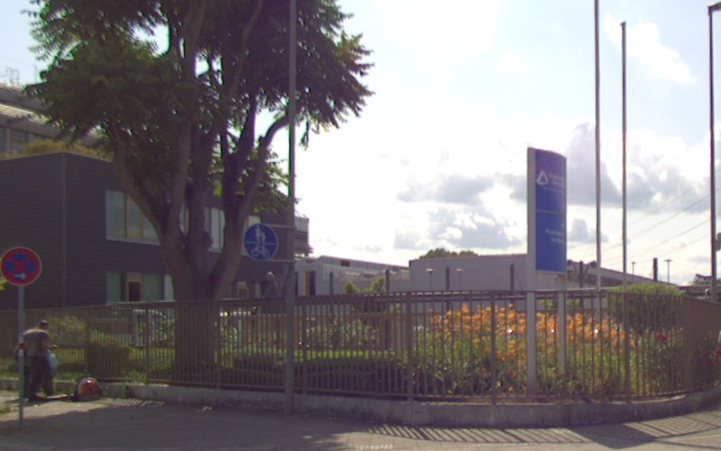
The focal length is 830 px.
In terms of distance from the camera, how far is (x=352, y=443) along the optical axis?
11085 mm

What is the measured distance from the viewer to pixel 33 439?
13.4m

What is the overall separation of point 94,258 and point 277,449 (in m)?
33.2

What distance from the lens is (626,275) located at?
57.2 feet

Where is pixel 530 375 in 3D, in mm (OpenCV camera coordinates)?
(2710, 2313, 12993)

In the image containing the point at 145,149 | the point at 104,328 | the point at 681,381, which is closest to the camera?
the point at 681,381

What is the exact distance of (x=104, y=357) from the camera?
19466 millimetres

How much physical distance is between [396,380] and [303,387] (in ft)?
7.69

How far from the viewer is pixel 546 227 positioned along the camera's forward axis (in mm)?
13436

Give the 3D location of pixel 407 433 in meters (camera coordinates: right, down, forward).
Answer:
(0.68, 2.90, 11.85)

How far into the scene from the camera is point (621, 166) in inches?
693

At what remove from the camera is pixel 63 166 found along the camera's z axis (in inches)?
1626

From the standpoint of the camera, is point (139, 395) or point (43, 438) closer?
point (43, 438)

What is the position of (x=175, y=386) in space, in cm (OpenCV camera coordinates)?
(-357, 310, 1715)

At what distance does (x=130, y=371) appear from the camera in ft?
60.5

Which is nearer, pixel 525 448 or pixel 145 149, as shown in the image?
pixel 525 448

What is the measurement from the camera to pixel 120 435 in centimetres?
1327

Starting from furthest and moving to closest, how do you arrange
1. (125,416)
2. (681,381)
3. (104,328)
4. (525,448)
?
(104,328) → (125,416) → (681,381) → (525,448)

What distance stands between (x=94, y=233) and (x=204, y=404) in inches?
1090

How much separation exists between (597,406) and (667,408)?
3.59ft

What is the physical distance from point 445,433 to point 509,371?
10.3 feet

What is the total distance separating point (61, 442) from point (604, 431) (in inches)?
311

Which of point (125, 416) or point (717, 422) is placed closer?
point (717, 422)
